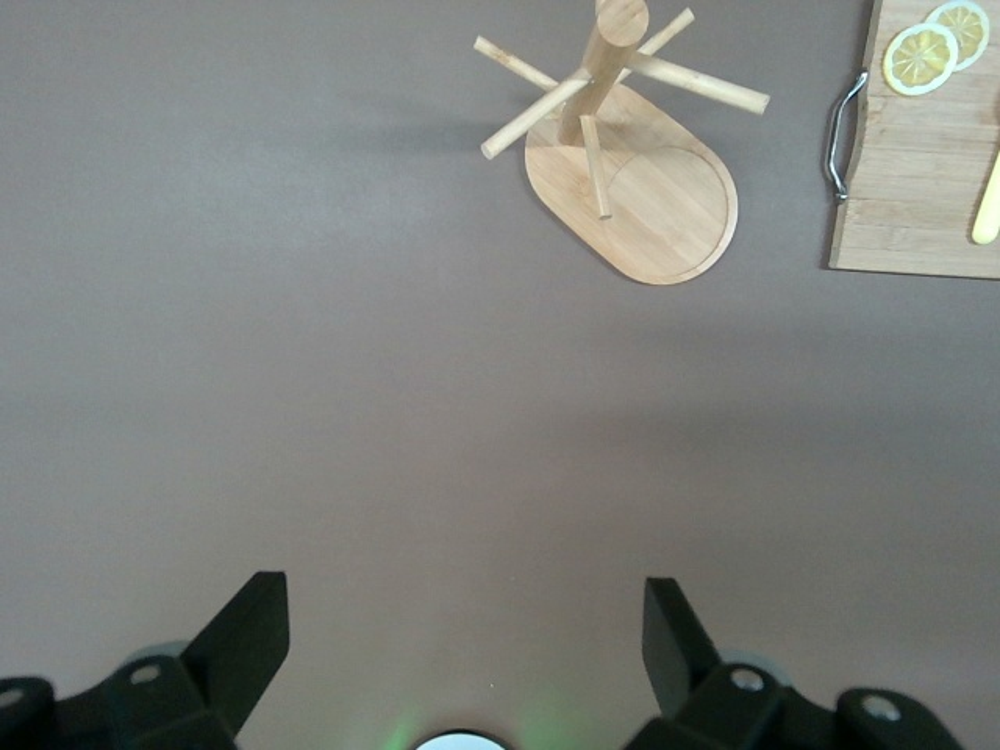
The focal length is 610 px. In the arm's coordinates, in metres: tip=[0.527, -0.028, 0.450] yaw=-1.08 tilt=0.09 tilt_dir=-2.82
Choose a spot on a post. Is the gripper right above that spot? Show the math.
Post: at (627, 24)
Where the gripper would land: (501, 365)
Gap right in the picture ≈ 0.068 m
Gap up in the picture ≈ 0.206 m
Picture right, in the arm's axes = (cos(yaw), sin(yaw)) = (cos(-1.08), sin(-1.08)) = (0.471, -0.882)
Picture up, in the arm's axes = (-sin(yaw), cos(yaw)) = (0.882, 0.471)
Move = gap right * picture right + gap up * picture up = 0.068 * (0.471, -0.882) + 0.206 * (0.882, 0.471) = (0.214, 0.037) m
Goal = tip + move = (0.527, -0.028) + (0.214, 0.037) = (0.741, 0.009) m
Distance to move = sqrt(0.214^2 + 0.037^2) = 0.217 m
Lined up (within 0.02 m)? 0.217 >= 0.02, so no
